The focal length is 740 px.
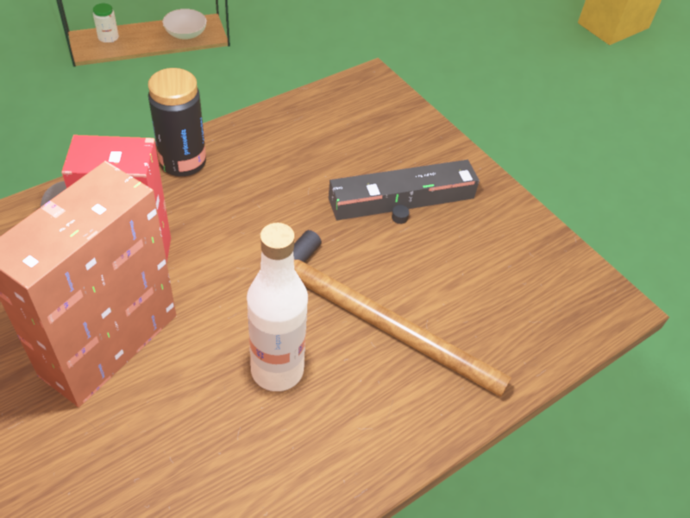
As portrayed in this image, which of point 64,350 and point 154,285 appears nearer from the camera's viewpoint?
point 64,350

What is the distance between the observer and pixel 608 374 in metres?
1.990

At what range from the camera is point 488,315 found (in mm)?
911

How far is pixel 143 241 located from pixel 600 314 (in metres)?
0.559

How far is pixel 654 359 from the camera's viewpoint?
2031mm

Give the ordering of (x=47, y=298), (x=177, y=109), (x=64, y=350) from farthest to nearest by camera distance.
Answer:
(x=177, y=109), (x=64, y=350), (x=47, y=298)

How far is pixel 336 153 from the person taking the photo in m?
1.075

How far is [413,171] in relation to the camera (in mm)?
1009

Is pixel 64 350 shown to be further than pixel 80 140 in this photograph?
No

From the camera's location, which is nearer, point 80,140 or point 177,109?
point 80,140

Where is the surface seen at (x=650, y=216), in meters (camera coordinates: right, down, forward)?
(0.983, -0.137, 2.379)

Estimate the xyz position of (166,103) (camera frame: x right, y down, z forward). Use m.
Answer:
(-0.223, -0.194, 0.920)

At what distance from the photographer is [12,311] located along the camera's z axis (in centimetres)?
70.3

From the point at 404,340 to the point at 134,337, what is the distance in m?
0.306

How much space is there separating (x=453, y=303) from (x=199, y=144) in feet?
1.303

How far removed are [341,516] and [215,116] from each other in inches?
78.37

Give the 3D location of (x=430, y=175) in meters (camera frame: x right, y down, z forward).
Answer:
(0.117, -0.113, 1.006)

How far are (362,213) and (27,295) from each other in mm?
472

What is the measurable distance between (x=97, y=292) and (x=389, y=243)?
1.302 ft

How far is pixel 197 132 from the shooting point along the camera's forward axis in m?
0.974

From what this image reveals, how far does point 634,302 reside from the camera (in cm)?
94.0

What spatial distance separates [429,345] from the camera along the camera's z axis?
2.790ft

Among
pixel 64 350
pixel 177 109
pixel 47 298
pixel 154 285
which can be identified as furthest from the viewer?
pixel 177 109
